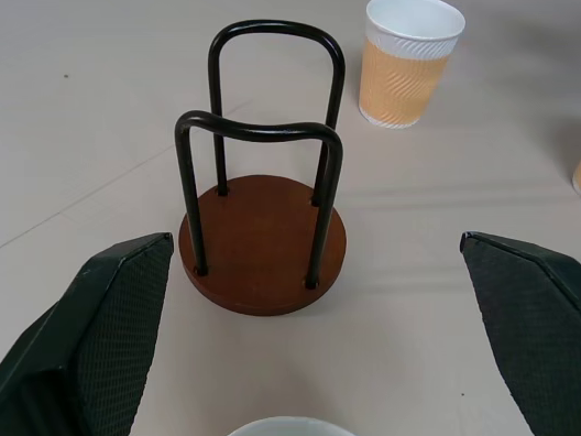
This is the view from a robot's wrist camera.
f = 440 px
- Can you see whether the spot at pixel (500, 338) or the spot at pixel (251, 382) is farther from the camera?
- Between the spot at pixel (500, 338) and the spot at pixel (251, 382), the object deeper in the scene is the spot at pixel (251, 382).
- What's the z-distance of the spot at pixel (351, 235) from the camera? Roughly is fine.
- The spot at pixel (351, 235) sits 29cm from the camera.
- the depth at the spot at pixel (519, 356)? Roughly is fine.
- The depth of the spot at pixel (519, 356) is 8cm.
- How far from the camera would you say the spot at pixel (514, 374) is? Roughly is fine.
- Seen from the camera, the spot at pixel (514, 374) lies at a depth of 8cm.
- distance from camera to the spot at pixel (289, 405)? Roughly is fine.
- The camera sees the spot at pixel (289, 405) at a depth of 22cm.
